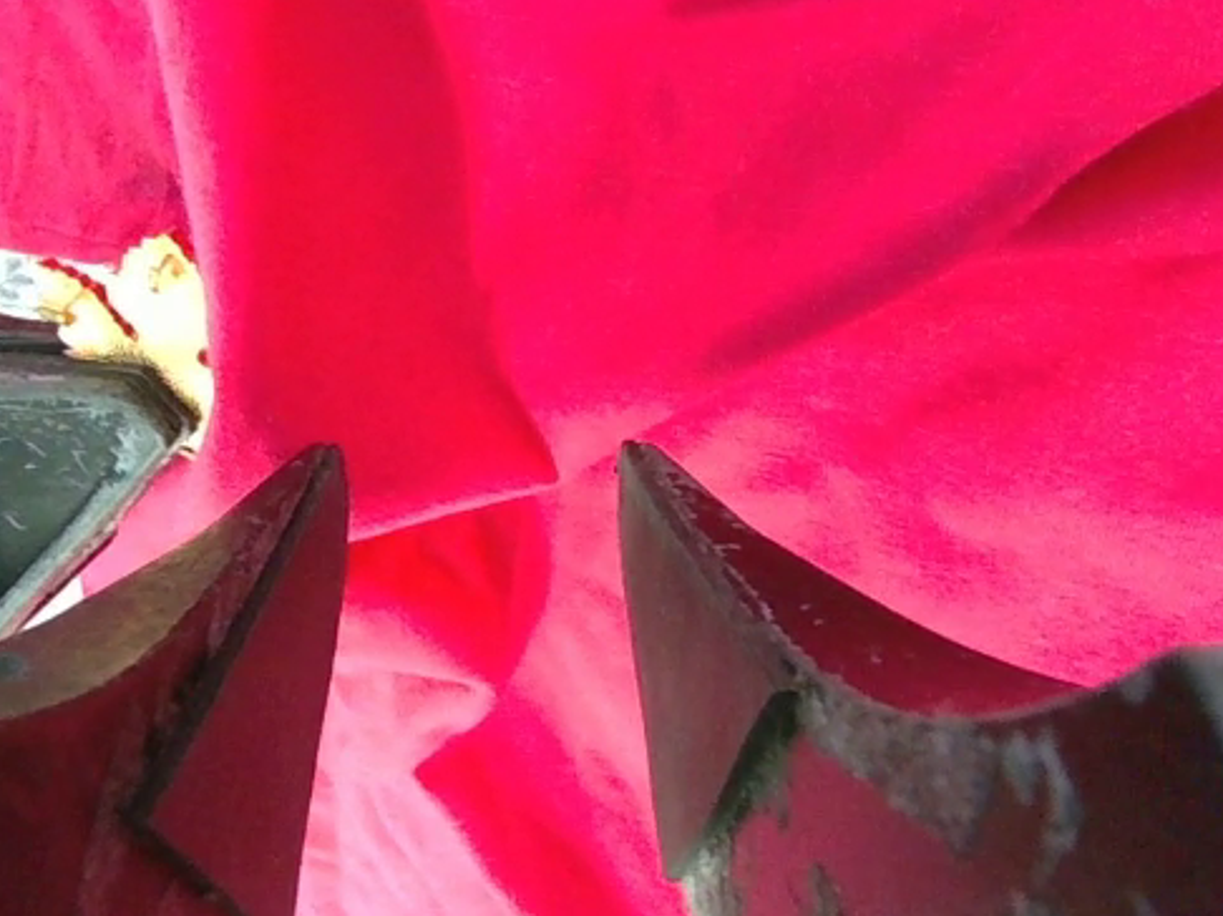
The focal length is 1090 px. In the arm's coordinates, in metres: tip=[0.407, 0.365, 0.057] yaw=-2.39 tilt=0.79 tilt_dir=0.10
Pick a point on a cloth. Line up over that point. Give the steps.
Cloth: at (849, 99)
Spot straight below the gripper: (621, 367)
Offset right in the image ≈ 0.029 m
Offset up in the image ≈ 0.046 m
Image right, in the arm's axes = (cos(yaw), sin(yaw)) = (cos(-2.39), sin(-2.39)) = (-0.731, -0.683)
Image up, in the arm's axes = (-sin(yaw), cos(yaw)) = (0.683, -0.731)
Move = offset right · image right + offset up · image up = 0.029 · (-0.731, -0.683) + 0.046 · (0.683, -0.731) = (0.010, -0.053) m
Goal = tip + move = (0.407, 0.365) + (0.010, -0.053) = (0.417, 0.312) m
Length of the move = √(0.010² + (-0.053)²) = 0.054 m
Lined up before moving (within 0.02 m)? 0.054 ≥ 0.02, so no
